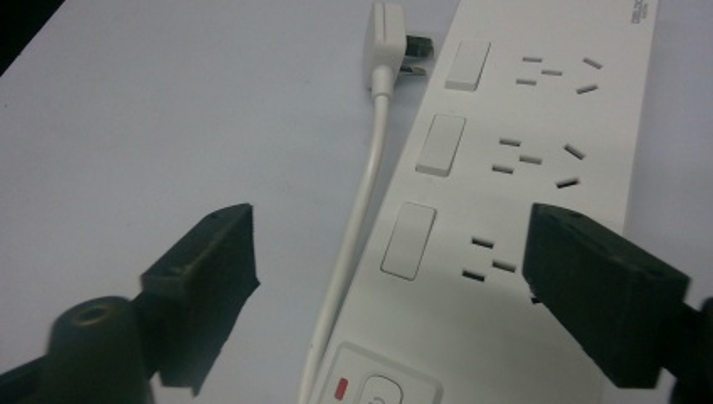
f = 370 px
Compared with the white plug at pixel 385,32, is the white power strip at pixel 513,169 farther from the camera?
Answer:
Nope.
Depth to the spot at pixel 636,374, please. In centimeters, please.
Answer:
6.7 centimeters.
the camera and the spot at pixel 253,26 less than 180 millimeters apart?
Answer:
Nope.
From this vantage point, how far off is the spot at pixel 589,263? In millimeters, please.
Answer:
73 millimeters.
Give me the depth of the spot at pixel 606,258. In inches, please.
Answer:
2.7 inches.
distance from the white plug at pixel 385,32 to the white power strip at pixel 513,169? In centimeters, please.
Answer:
9.2 centimeters.
